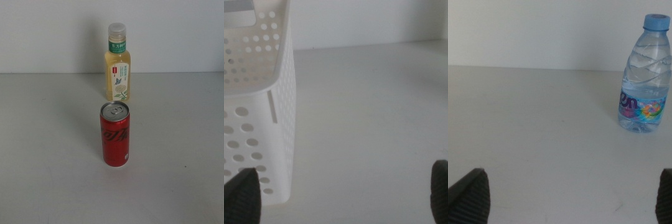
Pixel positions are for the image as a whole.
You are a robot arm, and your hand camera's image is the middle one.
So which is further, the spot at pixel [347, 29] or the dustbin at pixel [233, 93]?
The spot at pixel [347, 29].
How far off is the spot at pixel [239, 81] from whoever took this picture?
45.5cm.
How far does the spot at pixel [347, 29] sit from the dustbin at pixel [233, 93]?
44.0cm.
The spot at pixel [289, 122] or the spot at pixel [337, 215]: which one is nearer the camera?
The spot at pixel [337, 215].
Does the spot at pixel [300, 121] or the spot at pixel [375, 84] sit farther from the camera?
The spot at pixel [375, 84].
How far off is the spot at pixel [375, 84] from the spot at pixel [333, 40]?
19.5cm.
